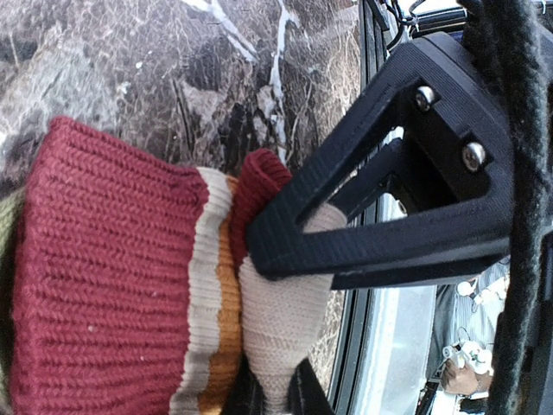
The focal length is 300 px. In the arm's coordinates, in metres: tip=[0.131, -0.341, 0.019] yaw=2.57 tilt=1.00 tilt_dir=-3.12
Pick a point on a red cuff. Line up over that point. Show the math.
Red cuff: pixel (104, 285)
Going straight down, the gripper lands at: (250, 355)
Offset right in the image ≈ -0.055 m
Offset up in the image ≈ 0.034 m
Image right, in the arm's axes = (cos(yaw), sin(yaw)) = (cos(2.57), sin(2.57)) = (-0.841, 0.541)
Image up, in the arm's axes = (-sin(yaw), cos(yaw)) = (-0.541, -0.841)
Move = offset right × image right + offset up × image up = -0.055 × (-0.841, 0.541) + 0.034 × (-0.541, -0.841) = (0.028, -0.058) m
Target = tip + move = (0.131, -0.341) + (0.028, -0.058) = (0.159, -0.399) m
Distance to move = √(0.028² + (-0.058)²) = 0.064 m
Already lined up (within 0.02 m)? 0.064 ≥ 0.02, so no
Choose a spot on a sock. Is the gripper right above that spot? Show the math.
Sock: pixel (275, 303)
Going straight down, the gripper lands at: (250, 355)
Offset right in the image ≈ -0.014 m, ignoring height (the point only appears right of the landing spot because of the viewpoint)
Offset up in the image ≈ 0.025 m
Image right, in the arm's axes = (cos(yaw), sin(yaw)) = (cos(2.57), sin(2.57)) = (-0.841, 0.541)
Image up, in the arm's axes = (-sin(yaw), cos(yaw)) = (-0.541, -0.841)
Move = offset right × image right + offset up × image up = -0.014 × (-0.841, 0.541) + 0.025 × (-0.541, -0.841) = (-0.002, -0.029) m
Target = tip + move = (0.131, -0.341) + (-0.002, -0.029) = (0.129, -0.370) m
Distance to move = √((-0.002)² + (-0.029)²) = 0.029 m
Lined up (within 0.02 m)? 0.029 ≥ 0.02, so no
